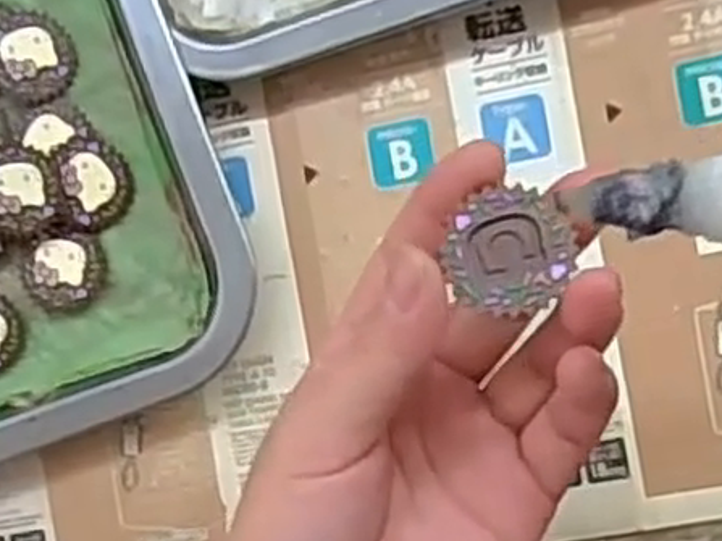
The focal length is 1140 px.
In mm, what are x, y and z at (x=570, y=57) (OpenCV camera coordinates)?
(65, -65, 364)

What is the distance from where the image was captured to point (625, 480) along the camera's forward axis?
0.353 meters

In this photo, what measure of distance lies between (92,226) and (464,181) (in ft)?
0.530

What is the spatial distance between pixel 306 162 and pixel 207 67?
4.3 cm

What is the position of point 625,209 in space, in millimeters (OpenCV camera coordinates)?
(46, -10, 204)

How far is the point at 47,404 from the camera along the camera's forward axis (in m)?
0.358

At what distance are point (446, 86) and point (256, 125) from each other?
0.062 meters

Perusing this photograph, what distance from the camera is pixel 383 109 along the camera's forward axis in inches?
14.56

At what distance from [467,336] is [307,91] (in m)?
0.128

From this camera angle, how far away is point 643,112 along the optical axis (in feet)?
1.179

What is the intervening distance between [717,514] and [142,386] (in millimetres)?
181

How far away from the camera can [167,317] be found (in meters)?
0.370

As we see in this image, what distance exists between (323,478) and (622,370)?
0.138 meters

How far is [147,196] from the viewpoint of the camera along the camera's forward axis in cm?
37.4

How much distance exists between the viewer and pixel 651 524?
35.2 cm

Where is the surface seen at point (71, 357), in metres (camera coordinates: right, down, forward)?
(-0.097, 0.029, 0.376)

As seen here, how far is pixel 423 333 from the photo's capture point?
245mm

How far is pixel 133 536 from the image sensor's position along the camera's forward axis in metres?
0.373
